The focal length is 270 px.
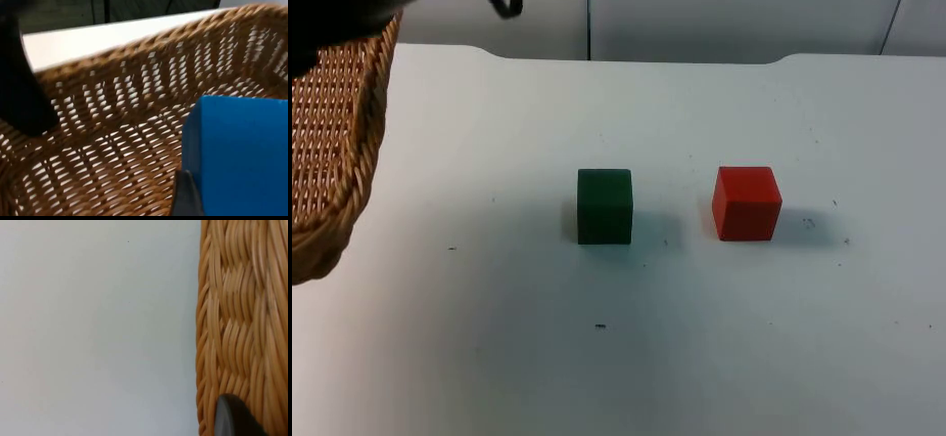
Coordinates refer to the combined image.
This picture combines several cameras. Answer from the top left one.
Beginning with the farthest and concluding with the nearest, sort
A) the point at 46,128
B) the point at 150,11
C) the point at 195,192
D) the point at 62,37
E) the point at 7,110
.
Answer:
the point at 150,11 > the point at 62,37 > the point at 46,128 > the point at 7,110 > the point at 195,192

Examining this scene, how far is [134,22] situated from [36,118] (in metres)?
0.460

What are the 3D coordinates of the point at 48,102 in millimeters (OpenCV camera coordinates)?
(-62, -4, 182)

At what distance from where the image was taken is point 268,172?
0.096m

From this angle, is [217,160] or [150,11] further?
[150,11]

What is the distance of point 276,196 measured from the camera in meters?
0.094

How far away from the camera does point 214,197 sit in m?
0.092

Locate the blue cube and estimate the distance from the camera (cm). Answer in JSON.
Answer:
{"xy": [239, 154], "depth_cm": 9.7}

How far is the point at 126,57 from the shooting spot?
22.8 cm

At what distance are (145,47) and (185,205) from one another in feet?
0.555

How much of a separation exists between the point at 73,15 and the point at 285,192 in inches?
71.74

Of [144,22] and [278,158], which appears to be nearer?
[278,158]

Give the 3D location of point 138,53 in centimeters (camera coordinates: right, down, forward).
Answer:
(-0.5, -4.6, 23.1)

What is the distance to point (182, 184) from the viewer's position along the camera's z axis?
0.099 meters

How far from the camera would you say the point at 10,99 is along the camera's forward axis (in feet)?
0.539

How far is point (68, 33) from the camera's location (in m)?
0.545

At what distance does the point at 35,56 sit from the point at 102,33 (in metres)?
0.140

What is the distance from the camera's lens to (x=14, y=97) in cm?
16.5
